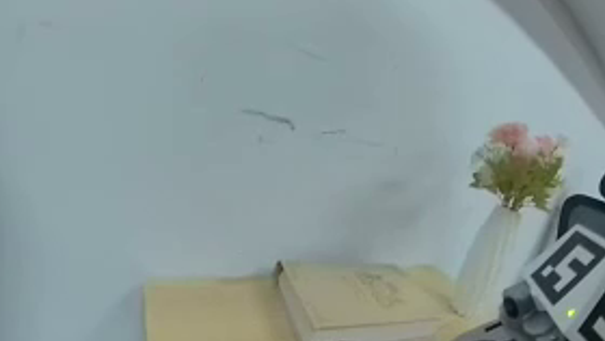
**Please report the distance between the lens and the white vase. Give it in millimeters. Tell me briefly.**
That's 546 mm.

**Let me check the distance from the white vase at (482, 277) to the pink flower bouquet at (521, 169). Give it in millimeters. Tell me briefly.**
Roughly 208 mm in a straight line.

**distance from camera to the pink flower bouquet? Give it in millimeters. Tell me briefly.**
Around 464 mm.

